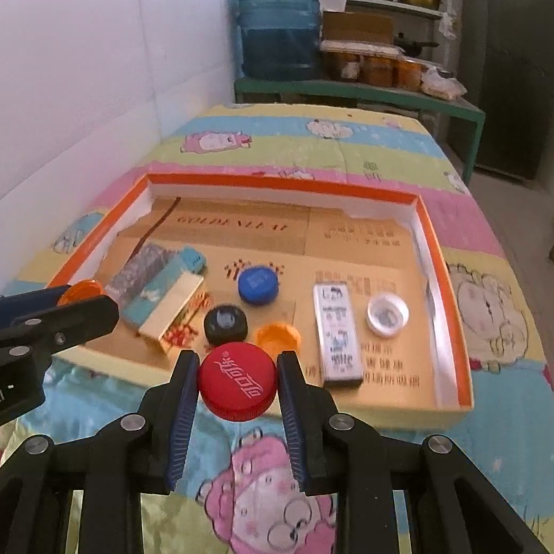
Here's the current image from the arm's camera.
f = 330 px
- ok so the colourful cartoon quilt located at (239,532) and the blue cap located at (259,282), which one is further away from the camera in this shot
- the blue cap
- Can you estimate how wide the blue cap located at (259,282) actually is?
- 2.9 centimetres
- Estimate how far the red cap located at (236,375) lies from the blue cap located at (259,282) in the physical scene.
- 12.5 centimetres
